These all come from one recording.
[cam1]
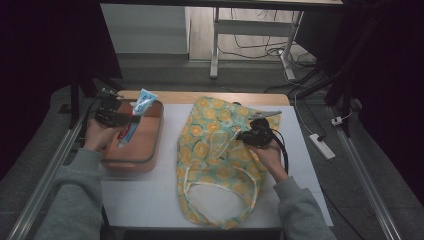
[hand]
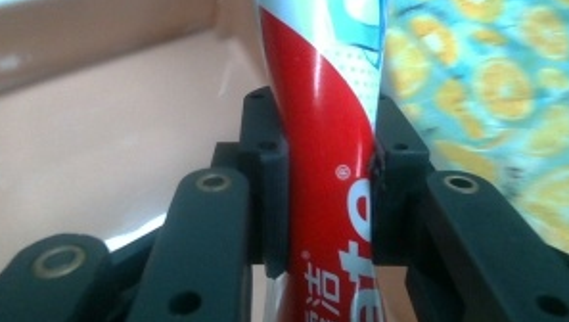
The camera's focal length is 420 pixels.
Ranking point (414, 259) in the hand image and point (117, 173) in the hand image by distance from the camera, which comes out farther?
Point (117, 173) in the hand image.
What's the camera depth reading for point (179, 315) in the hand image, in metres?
I'd say 0.056 metres.
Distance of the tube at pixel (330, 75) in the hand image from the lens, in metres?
Depth: 0.090 metres.
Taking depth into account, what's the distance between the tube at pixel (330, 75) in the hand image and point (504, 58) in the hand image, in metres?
Best guess: 0.276 metres.
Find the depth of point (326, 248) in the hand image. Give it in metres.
Close to 0.088 metres.
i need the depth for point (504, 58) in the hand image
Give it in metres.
I'd say 0.310 metres.
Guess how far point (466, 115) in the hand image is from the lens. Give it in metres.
0.283 metres, roughly.
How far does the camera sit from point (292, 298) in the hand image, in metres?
Around 0.091 metres.
